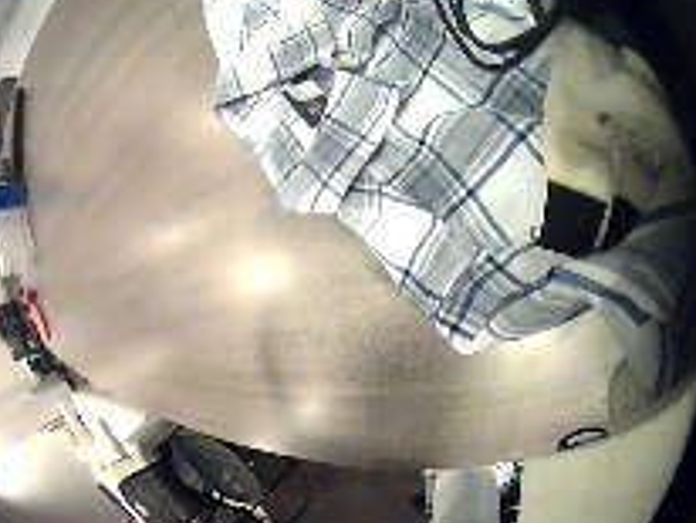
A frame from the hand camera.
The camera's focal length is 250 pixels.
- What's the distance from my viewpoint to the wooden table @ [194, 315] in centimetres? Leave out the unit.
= 23.5
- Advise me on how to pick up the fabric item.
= Pinch a raised fold of the fabric and lift it slowly so it doesn't slip or snag.
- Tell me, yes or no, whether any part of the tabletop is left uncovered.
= Yes, much of it is bare.
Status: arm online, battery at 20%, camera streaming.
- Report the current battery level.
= The battery is at 20%.
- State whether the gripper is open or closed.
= I can't tell whether the gripper is open or closed, because its jaws aren't clearly visible.
